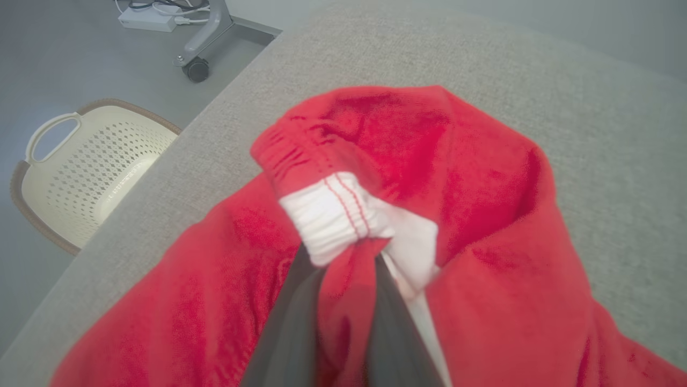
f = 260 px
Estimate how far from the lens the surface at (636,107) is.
roughly 5.9 inches
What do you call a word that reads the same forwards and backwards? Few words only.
A palindrome
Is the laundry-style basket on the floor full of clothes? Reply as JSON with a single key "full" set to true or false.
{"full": false}
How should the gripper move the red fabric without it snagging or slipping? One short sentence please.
Keep a firm grip on the gathered elastic edge and lift slowly so the loose cloth hangs free.
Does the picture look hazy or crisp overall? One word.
Hazy
